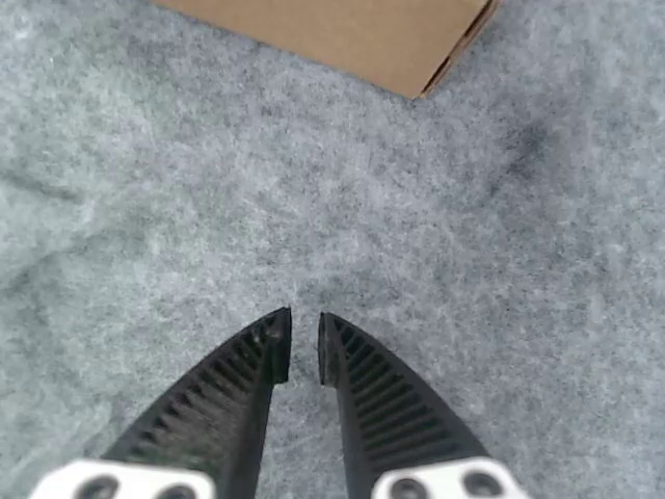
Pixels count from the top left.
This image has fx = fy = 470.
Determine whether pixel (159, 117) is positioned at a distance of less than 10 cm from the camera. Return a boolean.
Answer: False
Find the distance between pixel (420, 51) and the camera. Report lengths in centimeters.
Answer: 13.0 cm
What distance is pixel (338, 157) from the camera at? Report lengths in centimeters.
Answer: 14.7 cm
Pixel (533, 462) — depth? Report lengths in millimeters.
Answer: 147 mm
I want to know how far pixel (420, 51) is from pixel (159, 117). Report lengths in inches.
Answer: 3.1 in
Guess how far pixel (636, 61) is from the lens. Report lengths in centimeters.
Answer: 16.1 cm
